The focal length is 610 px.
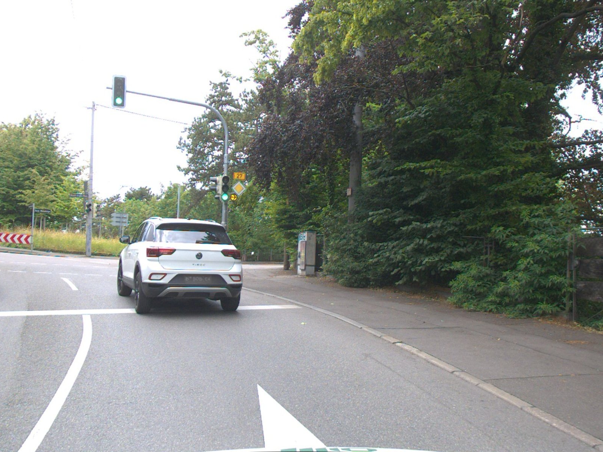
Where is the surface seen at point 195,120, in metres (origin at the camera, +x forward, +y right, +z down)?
(55.15, -9.60, -9.17)

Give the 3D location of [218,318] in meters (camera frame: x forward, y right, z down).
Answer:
(9.88, -1.34, 1.43)

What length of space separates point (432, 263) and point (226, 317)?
485 centimetres

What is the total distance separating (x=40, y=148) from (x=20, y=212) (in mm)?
5762

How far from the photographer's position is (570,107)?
69.0 feet

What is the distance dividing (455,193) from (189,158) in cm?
5350

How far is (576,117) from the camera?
22.6 metres

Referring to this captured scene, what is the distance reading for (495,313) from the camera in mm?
11025

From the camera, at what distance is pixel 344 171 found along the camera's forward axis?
18991 millimetres

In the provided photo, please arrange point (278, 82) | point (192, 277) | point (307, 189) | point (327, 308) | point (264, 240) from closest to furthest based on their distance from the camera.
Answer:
1. point (192, 277)
2. point (327, 308)
3. point (278, 82)
4. point (307, 189)
5. point (264, 240)

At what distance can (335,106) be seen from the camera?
13.3 m

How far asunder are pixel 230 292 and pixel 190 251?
2.92 ft

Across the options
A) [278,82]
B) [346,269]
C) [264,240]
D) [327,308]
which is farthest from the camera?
[264,240]

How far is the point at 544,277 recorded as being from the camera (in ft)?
34.1

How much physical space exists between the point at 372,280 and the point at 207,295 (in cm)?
684

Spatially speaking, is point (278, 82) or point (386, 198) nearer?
point (386, 198)

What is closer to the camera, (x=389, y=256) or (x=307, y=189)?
(x=389, y=256)

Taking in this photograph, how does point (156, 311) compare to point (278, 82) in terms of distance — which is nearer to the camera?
point (156, 311)

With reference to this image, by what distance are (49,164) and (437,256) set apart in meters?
47.3

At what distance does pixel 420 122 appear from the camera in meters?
13.2

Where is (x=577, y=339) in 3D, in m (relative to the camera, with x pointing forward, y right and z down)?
(8.51, 3.85, 1.51)

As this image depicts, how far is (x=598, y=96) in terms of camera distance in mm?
23563

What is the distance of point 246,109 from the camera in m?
57.5
